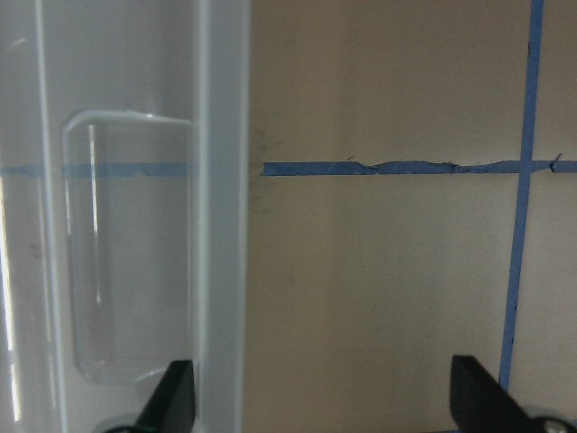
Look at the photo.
**Question:** Quick one: depth of pixel (493, 142), in centimeters? Just the number.
**Answer:** 33.0

**Question:** So is pixel (501, 406) further from the camera than 20cm, would you say? (yes/no)
**Answer:** no

**Question:** Give me the range from the camera to pixel (132, 327). Use centimeters. Just the number.
**Answer:** 32.8

**Question:** Pixel (430, 50) to pixel (132, 327), how far, in centimeters? Just the number.
**Answer:** 31.0

